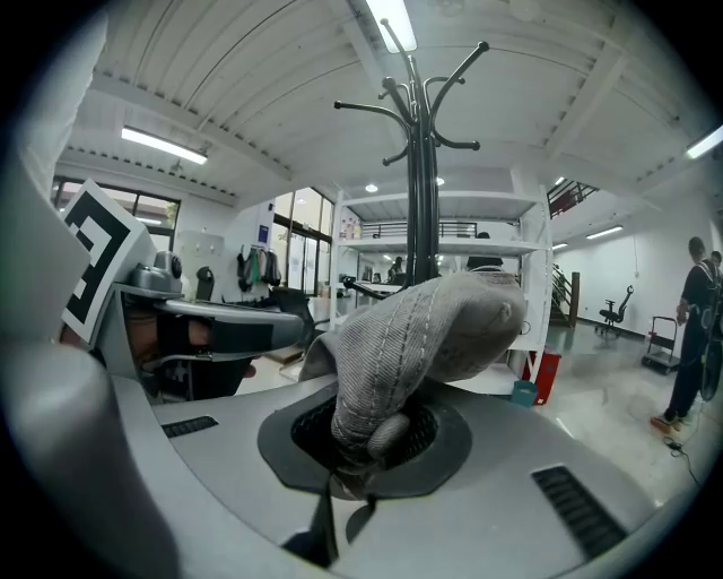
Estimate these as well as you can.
Q1. Tell me by how much point (288, 223) is farther from the camera than point (522, 258). Answer in metres. Round it. Reply in plain English.
A1. The gap is 3.3 metres.

Q2. Estimate how far from the lens point (320, 245) is. Answer in metres. Round it. Reply in plain English.
A2. Around 6.1 metres.

Q3. Depth of point (318, 195) from the viewer (metres)? Round it. Reply in plain English.
A3. Depth: 5.6 metres.

